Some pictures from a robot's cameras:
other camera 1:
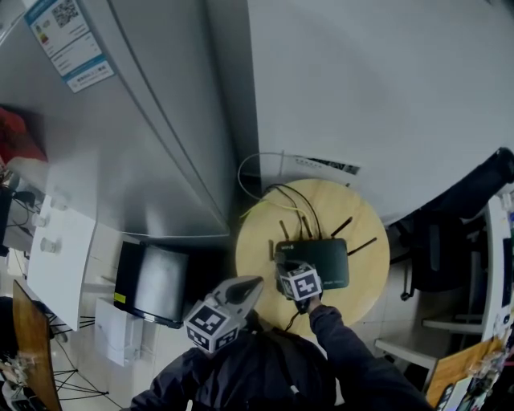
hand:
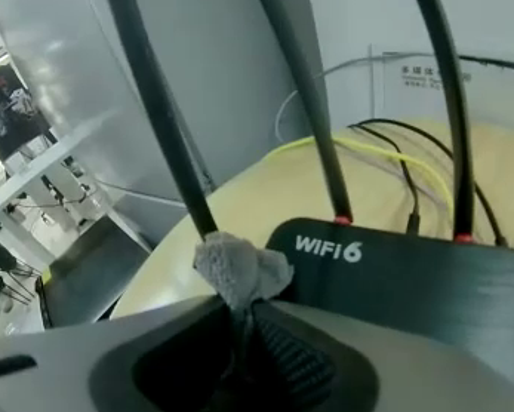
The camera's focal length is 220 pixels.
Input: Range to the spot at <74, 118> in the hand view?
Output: Close to 33.5 centimeters.
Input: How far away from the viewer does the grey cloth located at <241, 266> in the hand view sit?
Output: About 10.4 centimeters from the camera.
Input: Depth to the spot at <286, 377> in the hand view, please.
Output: Its depth is about 8.2 centimeters.
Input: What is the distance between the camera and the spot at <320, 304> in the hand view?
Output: I'd say 11.4 centimeters.
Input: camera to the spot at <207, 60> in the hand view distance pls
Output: 30.2 centimeters or so.
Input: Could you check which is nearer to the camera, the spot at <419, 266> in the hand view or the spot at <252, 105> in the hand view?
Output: The spot at <419, 266> in the hand view is the nearer one.
